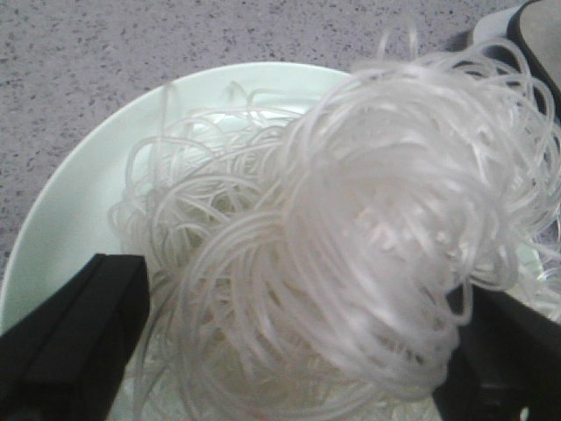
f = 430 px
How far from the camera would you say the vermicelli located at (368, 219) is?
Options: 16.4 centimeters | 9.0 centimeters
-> 9.0 centimeters
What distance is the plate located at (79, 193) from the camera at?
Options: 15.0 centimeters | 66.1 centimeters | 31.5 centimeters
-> 15.0 centimeters
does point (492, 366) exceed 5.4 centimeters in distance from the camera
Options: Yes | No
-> Yes
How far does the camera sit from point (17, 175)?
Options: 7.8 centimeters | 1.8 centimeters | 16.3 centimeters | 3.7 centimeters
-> 16.3 centimeters
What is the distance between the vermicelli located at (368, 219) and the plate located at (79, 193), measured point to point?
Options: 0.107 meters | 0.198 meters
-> 0.107 meters
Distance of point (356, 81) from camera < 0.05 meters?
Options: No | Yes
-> No
